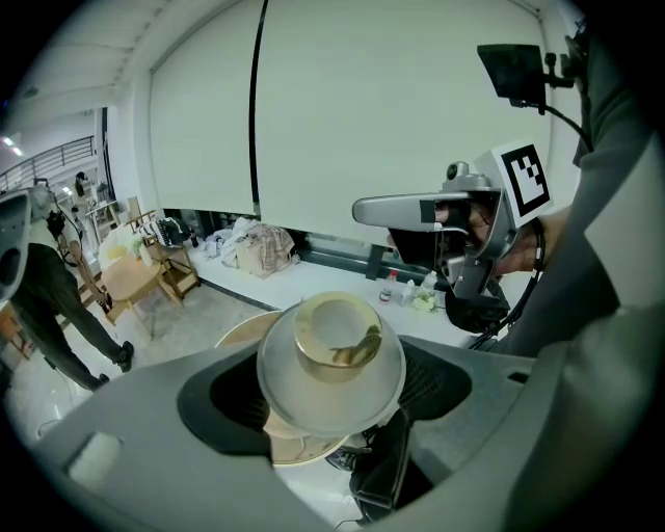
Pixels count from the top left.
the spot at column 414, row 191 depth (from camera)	69.6 cm
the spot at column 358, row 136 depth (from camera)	63.5 cm
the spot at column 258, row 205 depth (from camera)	99.3 cm
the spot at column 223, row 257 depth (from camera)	99.2 cm
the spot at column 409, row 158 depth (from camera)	62.3 cm
